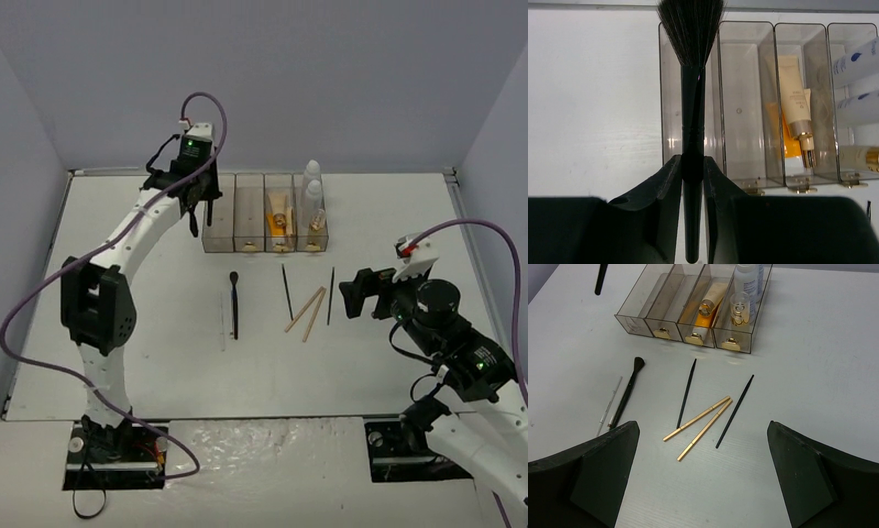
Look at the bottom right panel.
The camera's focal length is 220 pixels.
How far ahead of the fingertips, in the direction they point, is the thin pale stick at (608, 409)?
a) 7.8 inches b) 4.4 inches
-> a) 7.8 inches
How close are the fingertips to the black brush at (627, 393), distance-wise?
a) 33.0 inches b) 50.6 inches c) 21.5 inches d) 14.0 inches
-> d) 14.0 inches
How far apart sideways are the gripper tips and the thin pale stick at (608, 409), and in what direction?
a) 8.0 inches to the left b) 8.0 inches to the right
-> a) 8.0 inches to the left
